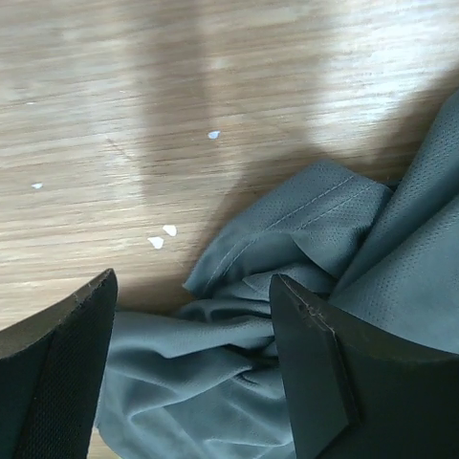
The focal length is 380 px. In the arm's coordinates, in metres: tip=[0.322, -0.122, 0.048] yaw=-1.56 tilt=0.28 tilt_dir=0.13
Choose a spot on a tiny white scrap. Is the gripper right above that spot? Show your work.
Tiny white scrap: pixel (158, 241)
Where the gripper would land: (199, 226)
Offset right in the image ≈ -0.020 m
Offset up in the image ≈ -0.010 m
Image right, in the arm's axes = (cos(yaw), sin(yaw)) = (cos(-1.56), sin(-1.56)) = (0.011, -1.000)
Image up, in the arm's axes = (-sin(yaw), cos(yaw)) = (1.000, 0.011)
Move = offset right * image right + offset up * image up = -0.020 * (0.011, -1.000) + (-0.010) * (1.000, 0.011) = (-0.010, 0.020) m
Goal = tip + move = (0.322, -0.122) + (-0.010, 0.020) = (0.312, -0.102) m
Distance to move = sqrt((-0.010)^2 + 0.020^2) = 0.022 m
Lined up (within 0.02 m)? 0.022 >= 0.02, so no
